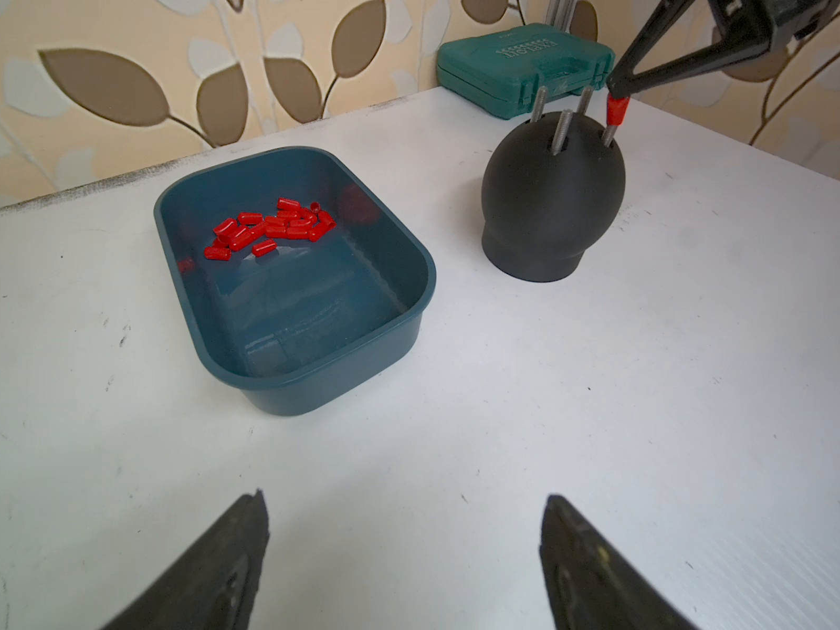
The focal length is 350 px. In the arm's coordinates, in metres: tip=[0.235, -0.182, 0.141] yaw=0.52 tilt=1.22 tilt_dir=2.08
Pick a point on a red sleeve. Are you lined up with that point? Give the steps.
Red sleeve: pixel (617, 111)
Going straight down, the gripper lands at: (398, 587)
Error right in the picture ≈ 0.164 m
Error up in the picture ≈ 0.259 m
Picture right, in the arm's axes = (cos(yaw), sin(yaw)) = (cos(0.52), sin(0.52)) = (0.868, 0.497)
Picture up, in the arm's axes = (-sin(yaw), cos(yaw)) = (-0.497, 0.868)
Move = error right × picture right + error up × picture up = 0.164 × (0.868, 0.497) + 0.259 × (-0.497, 0.868) = (0.014, 0.306) m
New position = tip + move = (0.235, -0.182) + (0.014, 0.306) = (0.249, 0.124) m
Distance to move = √(0.014² + 0.306²) = 0.306 m
Lined up (within 0.02 m)? 0.306 ≥ 0.02, so no
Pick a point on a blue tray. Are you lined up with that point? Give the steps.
Blue tray: pixel (337, 376)
Going straight down, the gripper lands at: (398, 587)
Error right in the picture ≈ -0.040 m
Error up in the picture ≈ 0.100 m
Picture right, in the arm's axes = (cos(yaw), sin(yaw)) = (cos(0.52), sin(0.52)) = (0.868, 0.497)
Picture up, in the arm's axes = (-sin(yaw), cos(yaw)) = (-0.497, 0.868)
Move = error right × picture right + error up × picture up = -0.040 × (0.868, 0.497) + 0.100 × (-0.497, 0.868) = (-0.084, 0.067) m
New position = tip + move = (0.235, -0.182) + (-0.084, 0.067) = (0.151, -0.115) m
Distance to move = √((-0.084)² + 0.067²) = 0.107 m
Lined up (within 0.02 m)? 0.107 ≥ 0.02, so no
